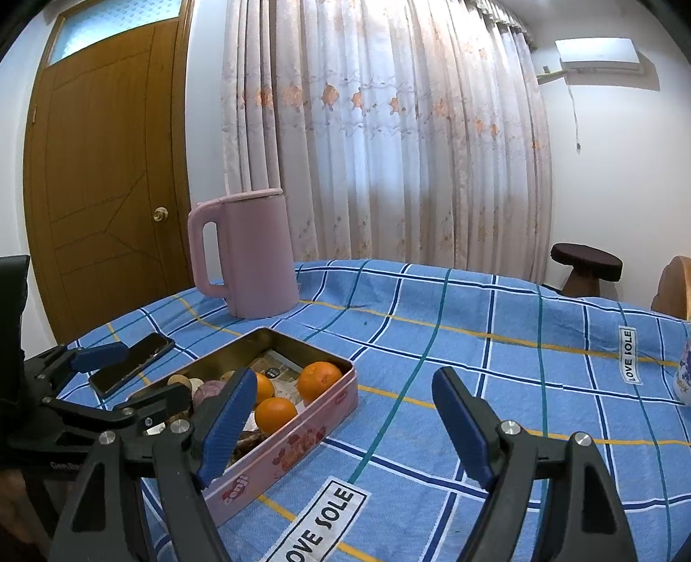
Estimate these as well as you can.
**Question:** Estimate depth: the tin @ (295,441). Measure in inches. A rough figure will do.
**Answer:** approximately 7 inches

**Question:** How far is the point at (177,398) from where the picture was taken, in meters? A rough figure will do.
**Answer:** approximately 0.13 meters

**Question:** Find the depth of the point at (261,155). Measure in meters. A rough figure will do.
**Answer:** approximately 0.93 meters

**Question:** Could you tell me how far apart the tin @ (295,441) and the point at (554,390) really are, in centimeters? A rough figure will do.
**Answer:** approximately 28 centimeters

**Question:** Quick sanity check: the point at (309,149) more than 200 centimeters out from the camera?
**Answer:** nope

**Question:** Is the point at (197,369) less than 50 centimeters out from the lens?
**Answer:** yep

